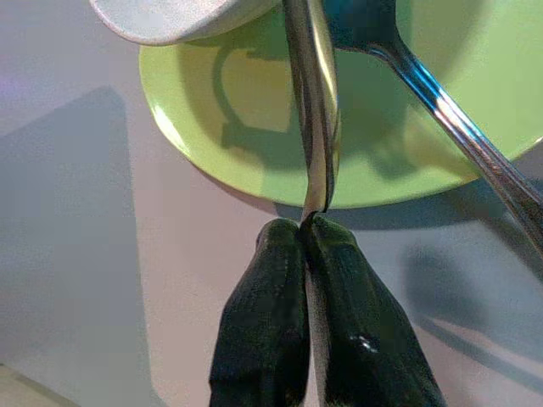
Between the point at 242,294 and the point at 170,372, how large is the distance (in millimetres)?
226

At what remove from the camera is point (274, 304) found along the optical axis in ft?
0.208

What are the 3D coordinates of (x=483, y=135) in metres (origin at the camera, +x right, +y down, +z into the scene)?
(0.069, -0.023, 0.110)

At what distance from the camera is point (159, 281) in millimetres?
251

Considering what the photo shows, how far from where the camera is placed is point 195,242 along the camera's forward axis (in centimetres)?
22.2

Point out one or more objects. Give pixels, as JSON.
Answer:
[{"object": "metal spoon", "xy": [313, 101]}]

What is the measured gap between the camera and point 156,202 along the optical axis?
24.2cm

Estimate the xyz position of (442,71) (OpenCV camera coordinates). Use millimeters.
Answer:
(63, -50, 126)

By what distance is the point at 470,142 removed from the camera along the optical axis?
0.364 ft

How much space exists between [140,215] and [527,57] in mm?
241

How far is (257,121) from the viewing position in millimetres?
179

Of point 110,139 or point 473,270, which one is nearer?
point 473,270

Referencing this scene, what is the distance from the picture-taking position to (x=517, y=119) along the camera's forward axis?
0.108 m

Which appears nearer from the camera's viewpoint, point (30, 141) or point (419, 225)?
point (419, 225)

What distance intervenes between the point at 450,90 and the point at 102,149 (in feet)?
0.844

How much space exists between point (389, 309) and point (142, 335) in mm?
257

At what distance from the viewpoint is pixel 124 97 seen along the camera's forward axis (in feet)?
0.828

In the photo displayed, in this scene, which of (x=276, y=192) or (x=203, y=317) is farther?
(x=203, y=317)
